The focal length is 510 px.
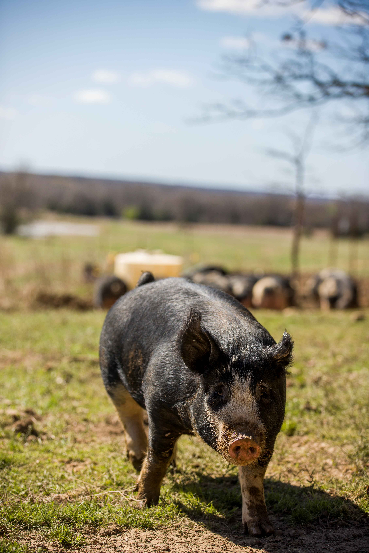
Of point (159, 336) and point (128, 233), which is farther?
point (128, 233)

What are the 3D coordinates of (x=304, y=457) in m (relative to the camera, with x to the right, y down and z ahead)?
(0.93, 1.40, 3.92)

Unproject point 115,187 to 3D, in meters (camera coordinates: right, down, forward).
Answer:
(-9.87, -12.81, 72.50)

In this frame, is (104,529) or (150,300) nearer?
(104,529)

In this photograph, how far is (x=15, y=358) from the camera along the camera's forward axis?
6.52 metres

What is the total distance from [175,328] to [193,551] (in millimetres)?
1263

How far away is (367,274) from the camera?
18797 mm

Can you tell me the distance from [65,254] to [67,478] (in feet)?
36.1

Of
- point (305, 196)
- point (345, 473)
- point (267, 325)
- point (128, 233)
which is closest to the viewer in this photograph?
point (345, 473)

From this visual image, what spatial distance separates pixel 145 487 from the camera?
3248 mm

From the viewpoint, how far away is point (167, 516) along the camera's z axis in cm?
310

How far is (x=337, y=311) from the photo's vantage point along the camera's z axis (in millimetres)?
11234

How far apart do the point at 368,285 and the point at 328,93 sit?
34.2ft

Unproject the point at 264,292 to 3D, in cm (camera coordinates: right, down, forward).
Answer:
(189, 37, 1200)

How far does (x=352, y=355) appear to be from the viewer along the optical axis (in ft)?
21.0

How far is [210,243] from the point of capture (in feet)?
103

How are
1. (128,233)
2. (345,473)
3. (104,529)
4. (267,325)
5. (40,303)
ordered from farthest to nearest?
(128,233), (40,303), (267,325), (345,473), (104,529)

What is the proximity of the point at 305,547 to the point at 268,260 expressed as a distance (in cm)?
1990

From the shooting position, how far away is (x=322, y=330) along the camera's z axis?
26.8ft

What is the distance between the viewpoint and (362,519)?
120 inches

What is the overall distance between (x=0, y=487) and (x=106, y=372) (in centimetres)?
103

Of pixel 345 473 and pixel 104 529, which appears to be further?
pixel 345 473

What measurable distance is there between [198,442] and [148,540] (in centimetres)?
146
